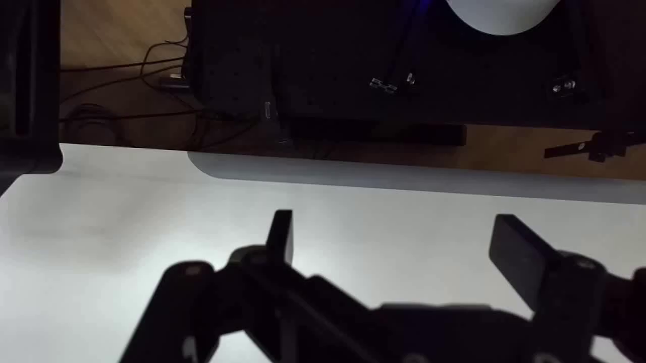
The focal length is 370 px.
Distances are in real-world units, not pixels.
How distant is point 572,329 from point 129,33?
1525mm

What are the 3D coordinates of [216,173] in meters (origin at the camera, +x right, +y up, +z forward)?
(-0.153, 0.014, 0.521)

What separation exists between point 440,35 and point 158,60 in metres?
1.128

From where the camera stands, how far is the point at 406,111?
46.3 cm

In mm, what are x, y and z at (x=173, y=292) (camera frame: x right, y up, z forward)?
(-40, -29, 98)

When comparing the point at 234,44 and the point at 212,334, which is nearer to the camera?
the point at 212,334

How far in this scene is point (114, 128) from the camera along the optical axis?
128.7 centimetres

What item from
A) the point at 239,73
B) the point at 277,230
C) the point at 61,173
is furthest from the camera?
the point at 61,173

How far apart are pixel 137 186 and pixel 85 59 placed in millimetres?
1057

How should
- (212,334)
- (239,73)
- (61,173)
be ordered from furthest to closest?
(61,173)
(239,73)
(212,334)

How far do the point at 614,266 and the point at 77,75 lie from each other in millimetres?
1566

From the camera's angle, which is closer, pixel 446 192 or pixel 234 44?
pixel 234 44

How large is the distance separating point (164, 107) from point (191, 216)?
0.913 m

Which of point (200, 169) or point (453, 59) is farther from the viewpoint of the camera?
point (200, 169)

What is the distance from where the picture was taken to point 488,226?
1.733 feet

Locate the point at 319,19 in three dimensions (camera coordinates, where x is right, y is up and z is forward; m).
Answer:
(-0.007, 0.205, 0.465)

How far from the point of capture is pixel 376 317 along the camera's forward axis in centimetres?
8.3

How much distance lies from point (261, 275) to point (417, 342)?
0.050 m

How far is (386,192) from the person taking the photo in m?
0.525

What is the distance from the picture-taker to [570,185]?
530 mm

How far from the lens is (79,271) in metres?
0.516

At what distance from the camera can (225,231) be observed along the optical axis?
52.1cm

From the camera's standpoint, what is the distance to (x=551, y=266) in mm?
121
